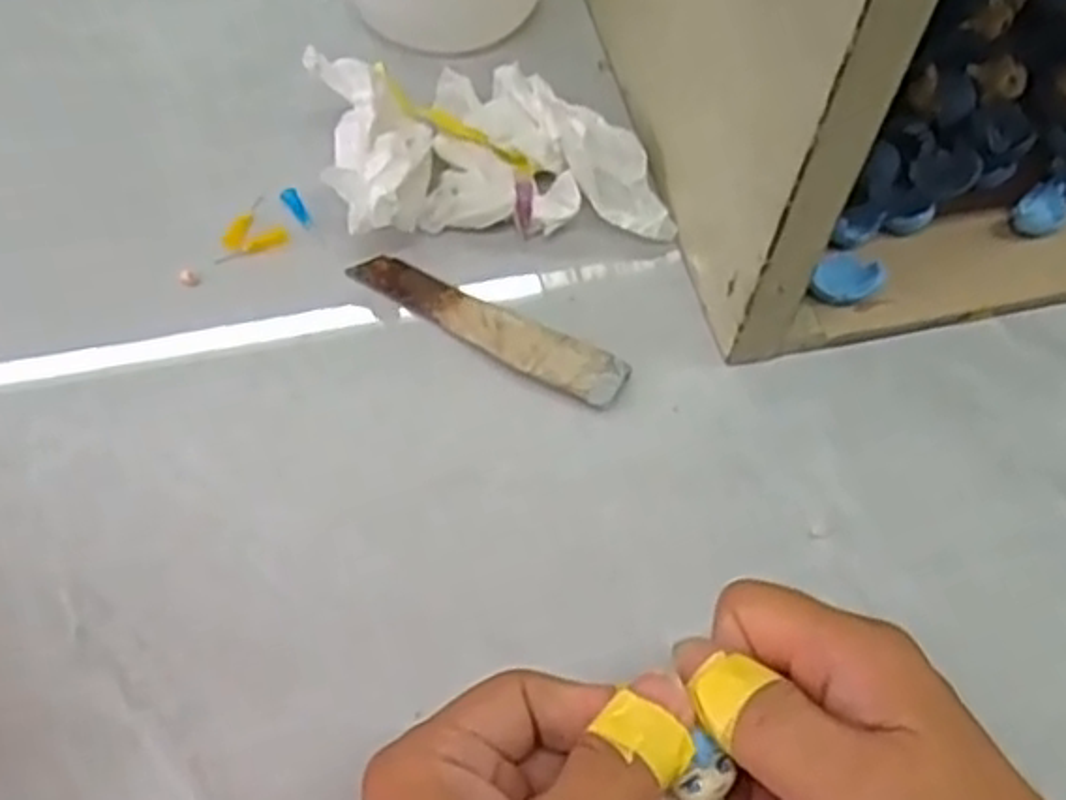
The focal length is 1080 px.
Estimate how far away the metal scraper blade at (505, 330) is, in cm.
42.5
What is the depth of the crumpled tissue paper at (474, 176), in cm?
44.8
